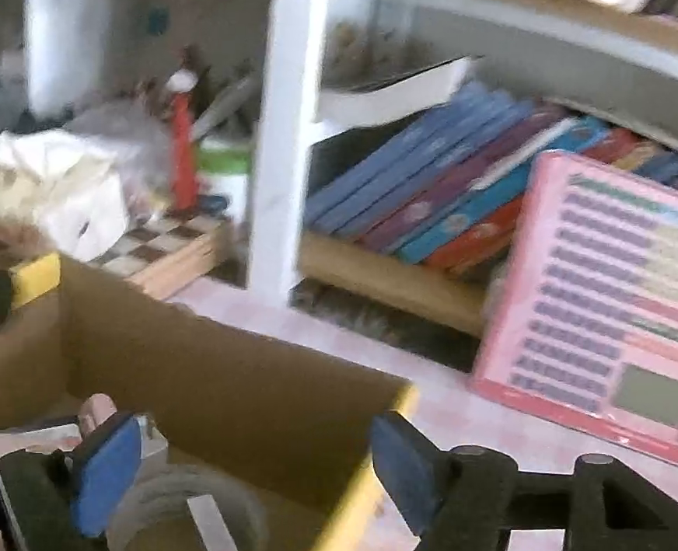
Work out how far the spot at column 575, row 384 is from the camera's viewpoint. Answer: approximately 455 mm
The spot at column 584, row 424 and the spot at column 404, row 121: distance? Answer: approximately 329 mm
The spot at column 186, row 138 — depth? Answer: approximately 565 mm
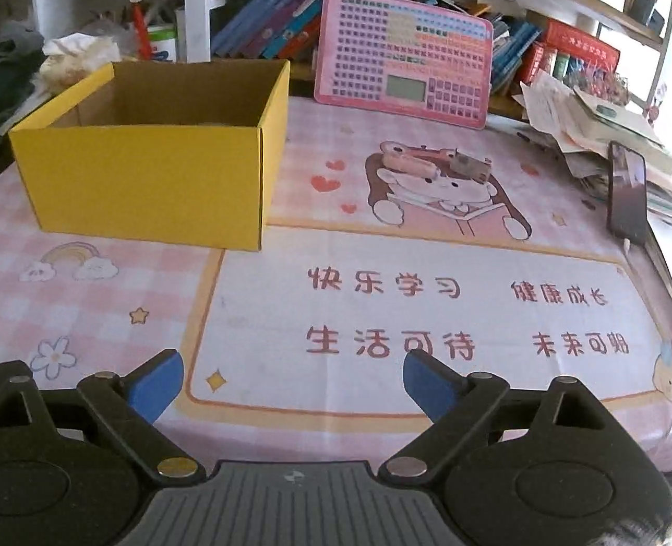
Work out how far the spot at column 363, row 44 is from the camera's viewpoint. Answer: approximately 586 mm
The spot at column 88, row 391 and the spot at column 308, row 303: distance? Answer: approximately 236 mm
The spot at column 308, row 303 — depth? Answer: approximately 307 mm
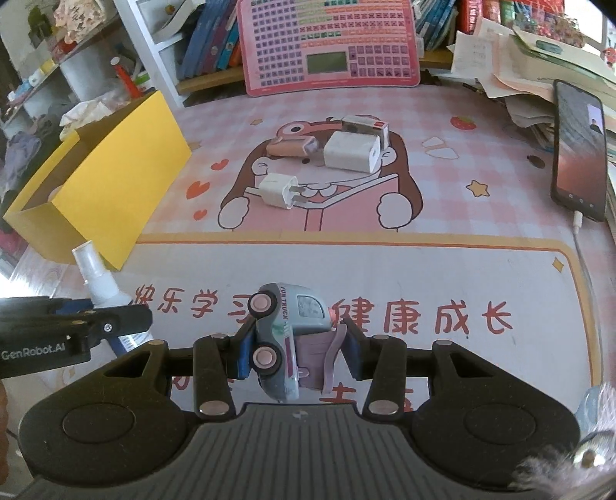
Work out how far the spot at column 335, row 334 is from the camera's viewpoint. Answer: approximately 117 mm
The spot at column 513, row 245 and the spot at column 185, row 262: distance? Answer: approximately 305 mm
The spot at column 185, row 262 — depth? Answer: approximately 268 mm
